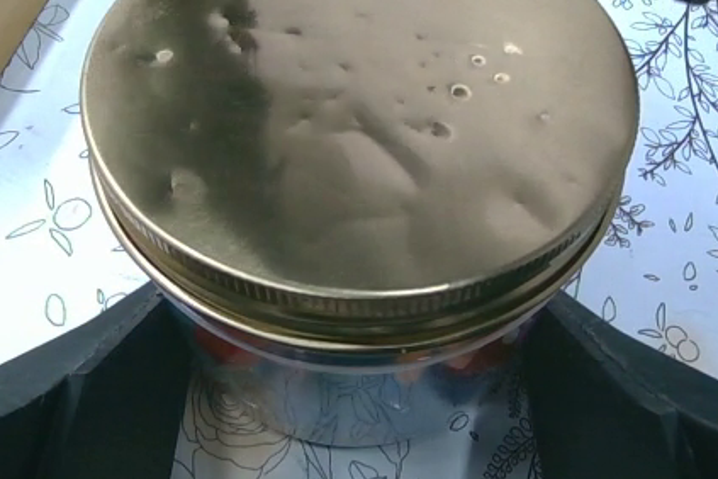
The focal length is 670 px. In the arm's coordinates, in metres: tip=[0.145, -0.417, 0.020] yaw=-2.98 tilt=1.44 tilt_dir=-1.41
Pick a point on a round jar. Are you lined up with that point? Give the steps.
Round jar: at (360, 111)
Going straight down, the gripper lands at: (357, 290)
Gap right in the image: about 0.000 m
Gap up in the image: about -0.003 m
Image right, in the arm's axes = (cos(yaw), sin(yaw)) = (cos(-2.98), sin(-2.98)) = (-0.987, -0.161)
Image up, in the arm's axes = (-sin(yaw), cos(yaw)) = (0.161, -0.987)
Move = gap right * image right + gap up * image up = 0.000 * (-0.987, -0.161) + (-0.003) * (0.161, -0.987) = (0.000, 0.003) m
Target = tip + move = (0.145, -0.417) + (0.000, 0.003) = (0.145, -0.414) m
Distance to move = sqrt(0.000^2 + 0.003^2) = 0.003 m
Lined up (within 0.02 m)? 0.003 < 0.02, so yes
